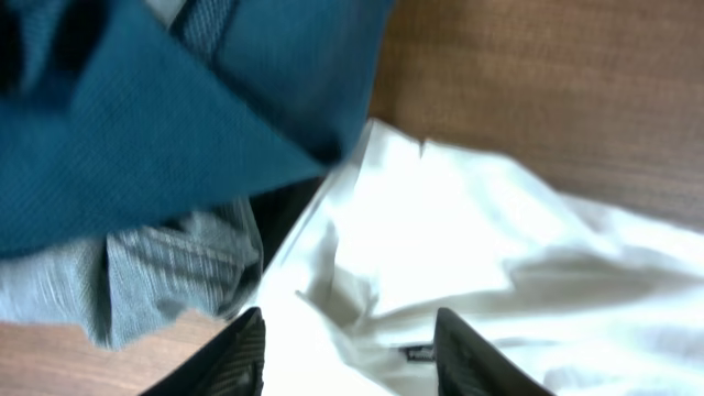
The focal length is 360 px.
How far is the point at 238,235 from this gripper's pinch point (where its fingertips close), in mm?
46

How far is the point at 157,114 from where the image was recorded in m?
0.083

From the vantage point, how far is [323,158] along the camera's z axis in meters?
0.111

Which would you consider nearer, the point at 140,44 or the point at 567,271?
the point at 140,44

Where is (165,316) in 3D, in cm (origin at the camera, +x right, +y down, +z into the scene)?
(-5.6, 3.5, 10.7)

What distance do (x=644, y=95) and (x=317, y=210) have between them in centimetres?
16.4

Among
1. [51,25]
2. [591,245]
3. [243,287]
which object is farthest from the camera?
[591,245]

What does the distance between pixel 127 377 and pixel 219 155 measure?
0.536 feet

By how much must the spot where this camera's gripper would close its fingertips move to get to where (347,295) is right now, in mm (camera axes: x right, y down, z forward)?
(-2, 13, 77)

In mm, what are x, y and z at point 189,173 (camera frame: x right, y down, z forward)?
(-42, -7, 91)

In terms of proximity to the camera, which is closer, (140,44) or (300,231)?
(140,44)

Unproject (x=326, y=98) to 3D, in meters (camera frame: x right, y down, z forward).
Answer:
(-0.008, -0.030, 0.107)

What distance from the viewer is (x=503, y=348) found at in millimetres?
170

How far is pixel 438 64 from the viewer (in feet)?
0.544

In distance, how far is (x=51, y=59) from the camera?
0.249ft

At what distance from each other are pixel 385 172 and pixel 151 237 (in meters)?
0.099

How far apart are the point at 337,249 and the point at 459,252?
5.7cm

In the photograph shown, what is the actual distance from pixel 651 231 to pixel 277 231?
179mm

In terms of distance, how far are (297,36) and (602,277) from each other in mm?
171

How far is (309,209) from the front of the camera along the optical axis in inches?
6.60

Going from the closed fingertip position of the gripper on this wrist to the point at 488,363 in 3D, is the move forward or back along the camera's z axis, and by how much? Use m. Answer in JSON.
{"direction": "back", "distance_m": 0.031}

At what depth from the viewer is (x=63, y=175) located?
84 millimetres

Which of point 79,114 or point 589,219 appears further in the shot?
point 589,219

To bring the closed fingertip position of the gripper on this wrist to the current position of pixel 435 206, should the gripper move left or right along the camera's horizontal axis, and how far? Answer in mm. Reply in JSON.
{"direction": "right", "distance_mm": 39}

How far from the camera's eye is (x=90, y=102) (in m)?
0.080

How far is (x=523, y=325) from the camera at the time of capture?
165 mm

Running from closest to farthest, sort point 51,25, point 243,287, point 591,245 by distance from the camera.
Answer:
point 51,25 < point 243,287 < point 591,245
